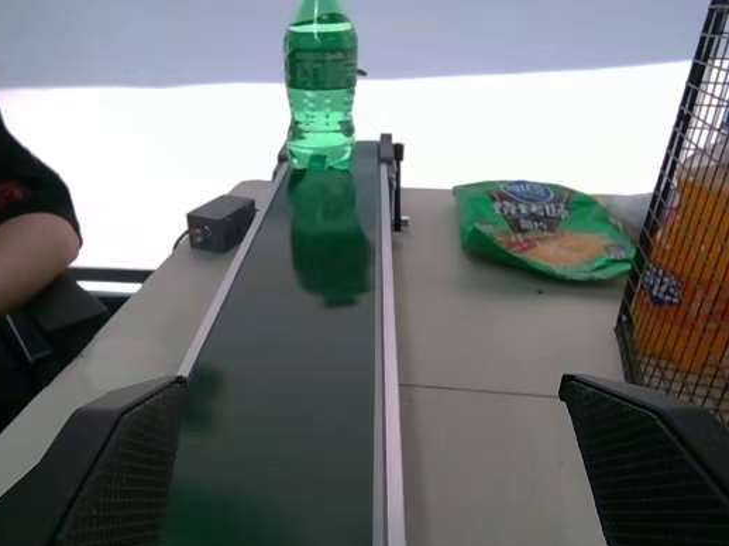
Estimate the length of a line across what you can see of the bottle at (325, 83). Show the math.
Real span ≈ 6.3 cm
Edge pixels: (285, 85), (355, 83)
Span in pixels = sqrt((355 - 285)^2 + (85 - 83)^2) = 70 px
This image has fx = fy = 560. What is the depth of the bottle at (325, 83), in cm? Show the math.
Distance = focal length * real span / span in pixels = 560 * 6.3 / 70 = 50.4 cm
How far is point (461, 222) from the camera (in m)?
0.506
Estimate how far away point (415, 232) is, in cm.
54.3
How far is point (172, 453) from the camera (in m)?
0.095
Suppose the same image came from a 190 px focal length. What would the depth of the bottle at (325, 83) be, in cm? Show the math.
Distance = focal length * real span / span in pixels = 190 * 6.3 / 70 = 17.1 cm
